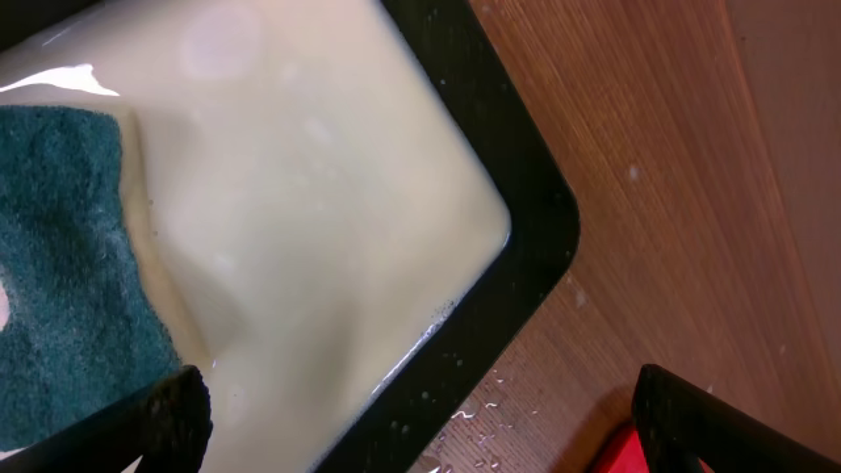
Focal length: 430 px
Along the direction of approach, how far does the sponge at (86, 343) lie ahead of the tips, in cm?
2.7 centimetres.
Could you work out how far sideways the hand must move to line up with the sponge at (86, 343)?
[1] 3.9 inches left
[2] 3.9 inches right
[1] 3.9 inches left
